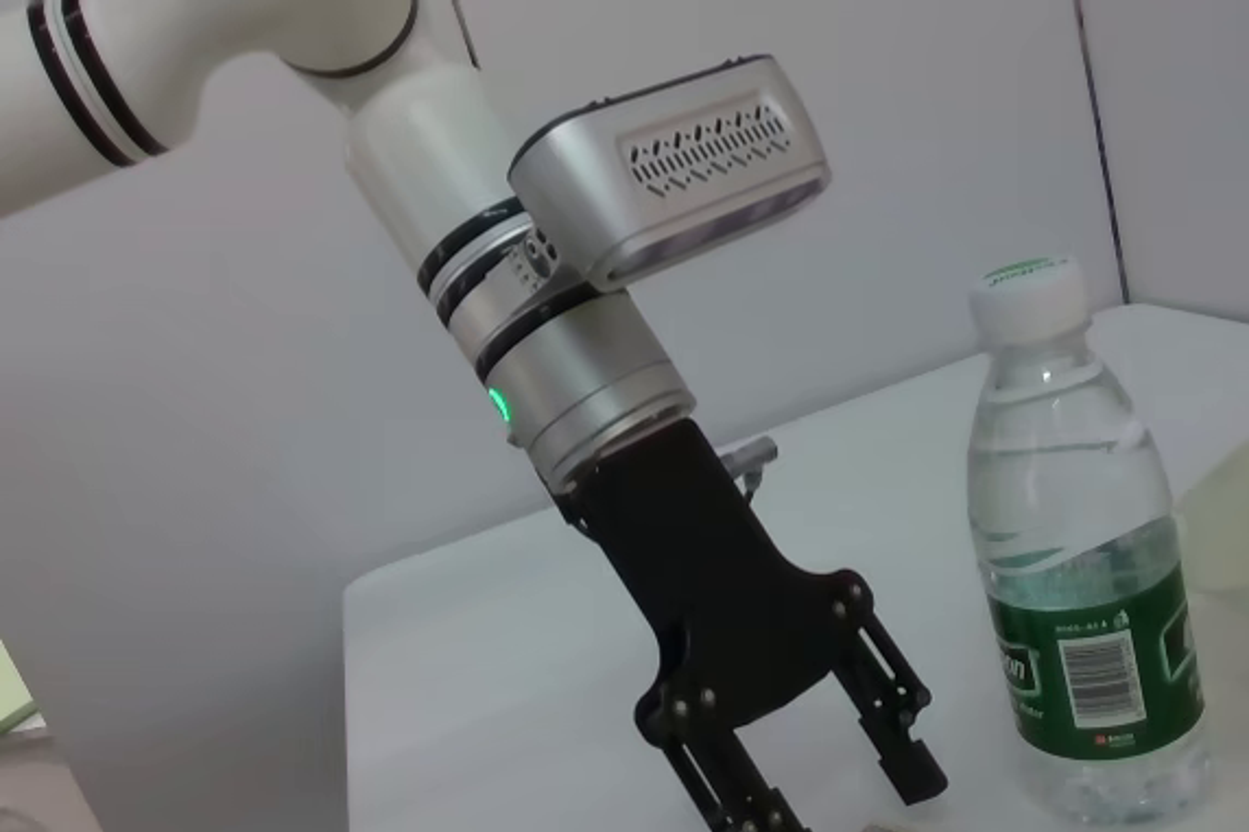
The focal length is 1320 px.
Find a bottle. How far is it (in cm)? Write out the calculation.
Pixel: (1075, 536)
Edges: (1021, 265), (1132, 821)
Size in pixels = √((1132 − 1021)² + (821 − 265)²) = 567 px
True size ≈ 17.9 cm
Depth = focal length × true size / size in pixels = 1320 × 17.9 / 567 = 41.7 cm
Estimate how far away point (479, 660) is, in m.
0.695
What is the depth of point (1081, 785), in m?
0.425
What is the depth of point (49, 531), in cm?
82.7
